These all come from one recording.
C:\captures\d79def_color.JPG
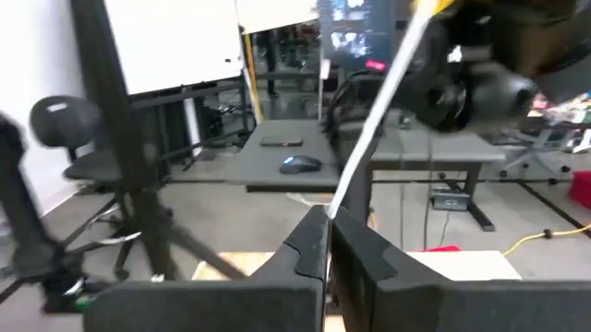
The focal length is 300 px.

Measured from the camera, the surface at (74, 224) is 2.24 m away.
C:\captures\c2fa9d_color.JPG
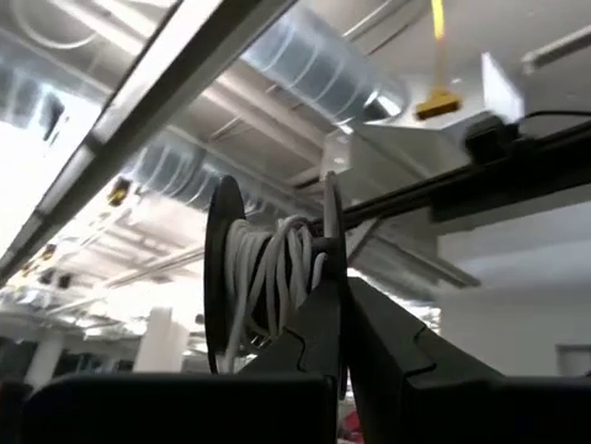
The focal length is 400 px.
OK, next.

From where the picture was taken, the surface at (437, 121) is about 1.70 m away.
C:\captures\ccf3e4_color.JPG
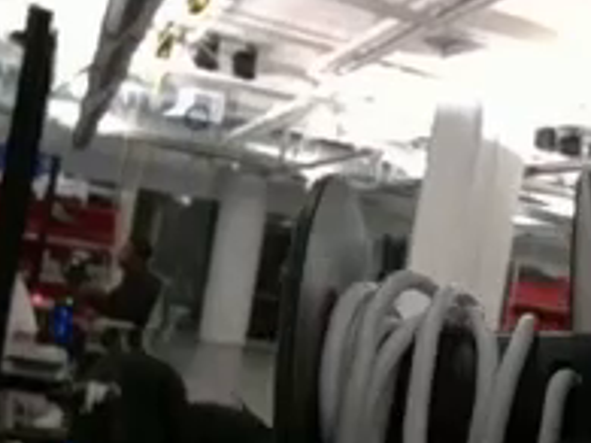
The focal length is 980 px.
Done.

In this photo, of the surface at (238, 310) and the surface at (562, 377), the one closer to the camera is the surface at (562, 377).
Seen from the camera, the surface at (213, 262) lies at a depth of 5.99 m.
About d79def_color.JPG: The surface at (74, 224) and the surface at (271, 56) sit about 2.52 m from each other.
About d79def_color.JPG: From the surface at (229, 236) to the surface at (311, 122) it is 1.15 m.
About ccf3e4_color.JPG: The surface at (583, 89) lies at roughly 5.38 m from the camera.
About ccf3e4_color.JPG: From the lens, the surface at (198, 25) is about 6.10 m away.
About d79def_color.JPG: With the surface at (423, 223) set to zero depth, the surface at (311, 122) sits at -0.92 m.
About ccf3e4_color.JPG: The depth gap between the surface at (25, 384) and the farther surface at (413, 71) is 2.54 m.
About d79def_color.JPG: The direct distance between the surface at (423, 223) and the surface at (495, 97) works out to 2.23 m.
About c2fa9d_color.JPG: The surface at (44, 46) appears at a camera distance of 2.14 m.
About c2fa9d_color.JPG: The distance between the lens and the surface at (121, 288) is 5.40 m.
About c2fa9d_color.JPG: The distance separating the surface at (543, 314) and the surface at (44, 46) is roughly 3.84 m.
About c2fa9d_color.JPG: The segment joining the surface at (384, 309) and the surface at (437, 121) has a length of 1.78 m.
